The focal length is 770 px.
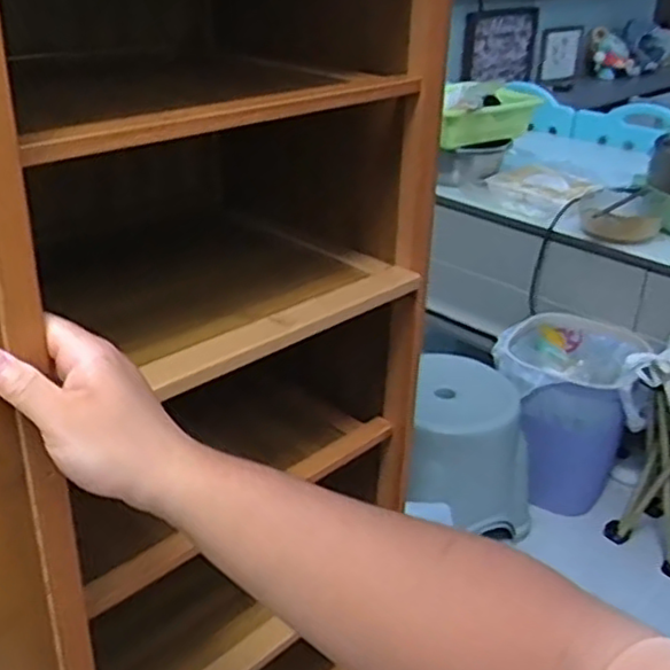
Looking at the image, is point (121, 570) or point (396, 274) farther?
point (396, 274)

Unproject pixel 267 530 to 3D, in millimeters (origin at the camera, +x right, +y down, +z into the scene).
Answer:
(-34, 100, 397)

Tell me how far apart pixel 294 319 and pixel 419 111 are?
19.5cm

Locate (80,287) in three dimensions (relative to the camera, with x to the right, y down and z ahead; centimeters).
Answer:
(-26.0, -4.9, 79.0)

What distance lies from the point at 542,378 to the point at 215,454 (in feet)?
3.32

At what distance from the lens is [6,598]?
462 millimetres

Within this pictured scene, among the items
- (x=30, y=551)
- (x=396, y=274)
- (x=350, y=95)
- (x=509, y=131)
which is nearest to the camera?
(x=30, y=551)

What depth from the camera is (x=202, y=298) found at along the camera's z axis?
77.1 centimetres

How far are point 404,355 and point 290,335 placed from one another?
18.3 cm

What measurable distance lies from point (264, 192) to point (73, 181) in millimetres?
190

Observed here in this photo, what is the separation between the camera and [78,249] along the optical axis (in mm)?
787

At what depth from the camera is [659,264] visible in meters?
1.34

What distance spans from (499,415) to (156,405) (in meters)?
0.98

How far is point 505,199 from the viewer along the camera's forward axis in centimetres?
160.0

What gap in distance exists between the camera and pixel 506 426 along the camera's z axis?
4.253 ft

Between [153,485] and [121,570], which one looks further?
[121,570]

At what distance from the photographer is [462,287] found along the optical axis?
1.70 meters

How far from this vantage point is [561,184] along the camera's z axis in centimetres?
159.4

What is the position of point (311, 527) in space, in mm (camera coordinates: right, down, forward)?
(-12, 98, 397)

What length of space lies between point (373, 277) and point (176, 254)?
0.24m

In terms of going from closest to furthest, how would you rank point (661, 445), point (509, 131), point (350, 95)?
point (350, 95), point (661, 445), point (509, 131)

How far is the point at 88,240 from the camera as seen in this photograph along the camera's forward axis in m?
0.79

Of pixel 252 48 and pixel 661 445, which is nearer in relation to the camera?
pixel 252 48
